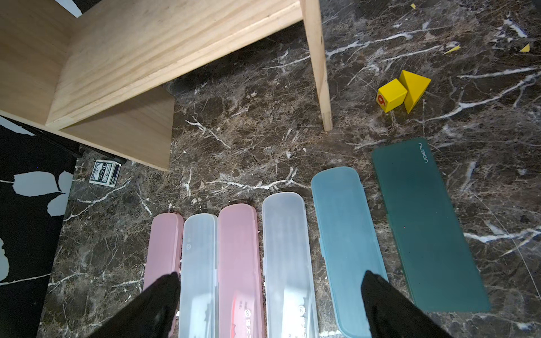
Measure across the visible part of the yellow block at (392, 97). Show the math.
Real size ≈ 3.7 cm
Edge pixels: (385, 85), (398, 106)
Size in pixels = √((398 - 385)² + (106 - 85)²) = 25 px
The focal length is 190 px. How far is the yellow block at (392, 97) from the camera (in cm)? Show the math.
Distance from the camera = focal length × real size / size in pixels = 190 × 3.7 / 25 = 28.1 cm
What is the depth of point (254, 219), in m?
0.343
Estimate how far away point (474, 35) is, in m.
0.294
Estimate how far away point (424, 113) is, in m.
0.293
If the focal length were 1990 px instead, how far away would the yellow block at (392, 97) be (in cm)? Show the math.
Distance from the camera = focal length × real size / size in pixels = 1990 × 3.7 / 25 = 294.5 cm
